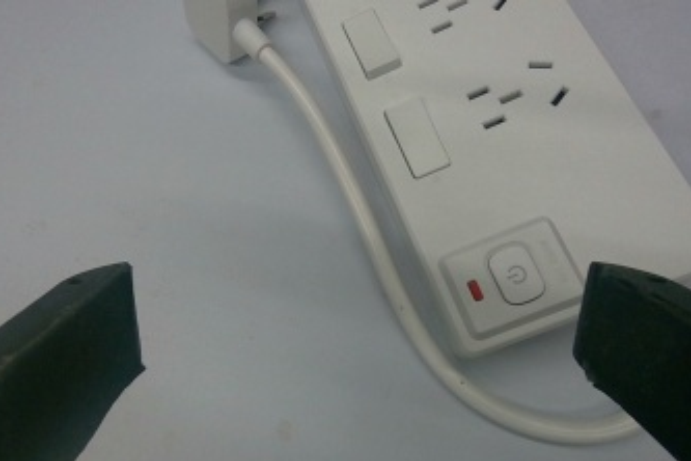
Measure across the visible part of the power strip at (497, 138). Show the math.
Physical span ~ 8.4 cm
Edge pixels: (387, 184), (621, 87)
Span in the image = sqrt((621 - 387)**2 + (184 - 87)**2) = 253 px
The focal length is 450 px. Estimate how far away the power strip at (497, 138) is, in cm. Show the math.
Depth = focal length * physical span / span in the image = 450 * 8.4 / 253 = 14.9 cm
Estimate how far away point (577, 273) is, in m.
0.139
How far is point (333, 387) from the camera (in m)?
0.170
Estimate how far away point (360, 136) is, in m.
0.174
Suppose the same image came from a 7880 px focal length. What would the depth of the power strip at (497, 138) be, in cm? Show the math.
Depth = focal length * physical span / span in the image = 7880 * 8.4 / 253 = 261.6 cm
